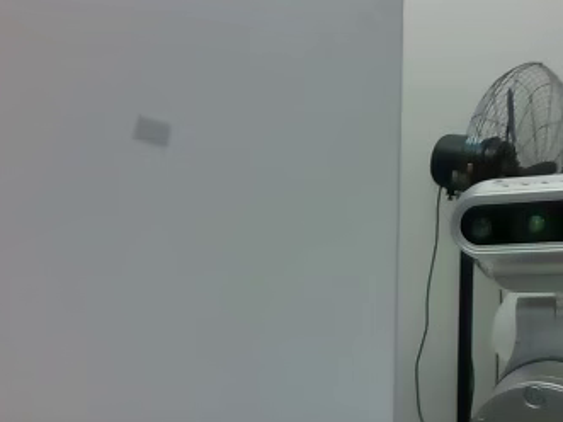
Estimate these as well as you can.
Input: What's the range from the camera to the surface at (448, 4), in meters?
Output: 2.240 m.
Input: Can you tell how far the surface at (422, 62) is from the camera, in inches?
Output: The surface at (422, 62) sits about 89.0 in away.
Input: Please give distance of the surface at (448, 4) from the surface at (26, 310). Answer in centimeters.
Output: My estimate is 156.7 cm.
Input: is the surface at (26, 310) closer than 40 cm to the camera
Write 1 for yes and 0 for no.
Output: 0
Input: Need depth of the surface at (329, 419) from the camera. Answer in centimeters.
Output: The surface at (329, 419) sits about 84.2 cm away.
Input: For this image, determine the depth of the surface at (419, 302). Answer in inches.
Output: I'd estimate 92.2 in.
